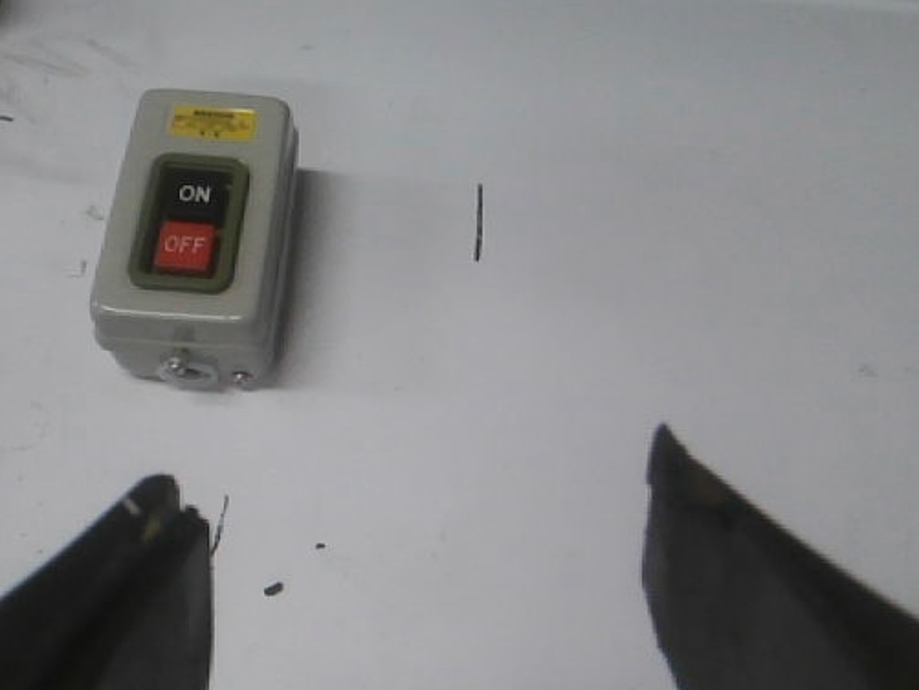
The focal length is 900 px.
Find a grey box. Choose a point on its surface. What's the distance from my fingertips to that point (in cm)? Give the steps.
Where the fingertips would meet: pixel (426, 534), depth: about 11.7 cm
Grey box: pixel (195, 241), depth: about 29.8 cm
Ahead = object depth - fingertip depth = 29.8 - 11.7 = 18.1 cm
Right of the fingertips: about -7.2 cm
Down from the fingertips: about -4.7 cm
Total distance = sqrt(ahead^2 + right^2 + down^2) = sqrt(18.1^2 + (-7.2)^2 + (-4.7)^2) = 20.0 cm
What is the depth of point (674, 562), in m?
0.103
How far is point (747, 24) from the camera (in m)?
0.434
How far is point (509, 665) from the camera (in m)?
0.289
